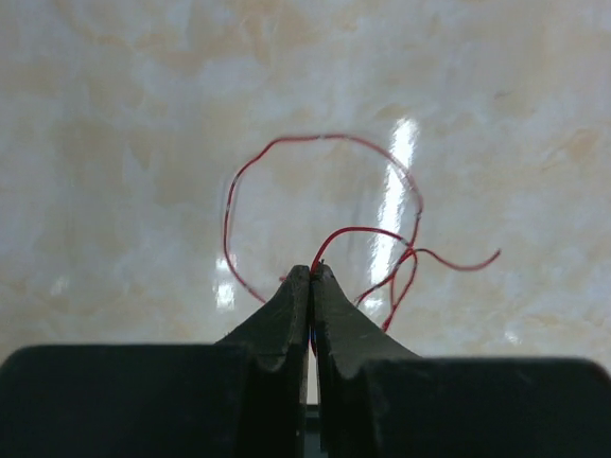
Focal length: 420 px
Of point column 527, row 345 and point column 155, row 144, which is a longer way from the camera? Answer in a sentence.

Of point column 527, row 345 and point column 155, row 144, the more remote from the camera is point column 527, row 345.

Of the two, point column 173, row 109 and point column 499, row 174, which is closest to the camera? Answer in a sentence.

Between point column 173, row 109 and point column 499, row 174, the lens is nearest to point column 173, row 109.

Need depth of point column 601, row 37 from the camera. Answer in a sentence.

The scene depth at point column 601, row 37 is 22.0 cm.

What is the Euclidean distance between point column 173, row 109 and point column 434, row 195? Answer in a sentence.

The direct distance between point column 173, row 109 and point column 434, row 195 works out to 14.5 cm.

